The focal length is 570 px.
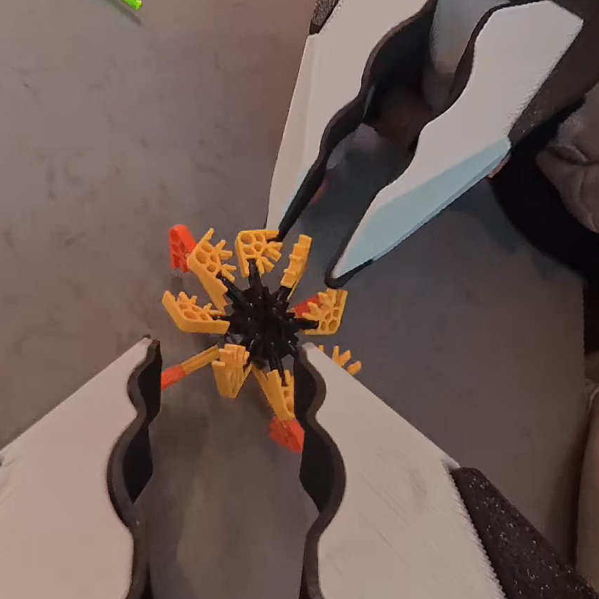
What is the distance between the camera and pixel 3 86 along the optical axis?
18.3 centimetres

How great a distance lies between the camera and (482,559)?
0.250 feet

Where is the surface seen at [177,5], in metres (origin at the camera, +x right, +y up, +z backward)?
(-0.053, 0.115, -0.256)

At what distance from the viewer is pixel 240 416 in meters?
0.181

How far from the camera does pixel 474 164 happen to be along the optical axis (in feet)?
0.617

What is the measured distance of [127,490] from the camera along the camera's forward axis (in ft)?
0.303

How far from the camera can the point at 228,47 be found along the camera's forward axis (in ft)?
0.876

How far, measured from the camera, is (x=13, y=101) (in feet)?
0.600

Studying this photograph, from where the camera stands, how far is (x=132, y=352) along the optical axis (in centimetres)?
12.3

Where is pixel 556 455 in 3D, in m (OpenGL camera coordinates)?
(0.125, -0.081, -0.288)

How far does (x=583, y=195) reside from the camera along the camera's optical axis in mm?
341
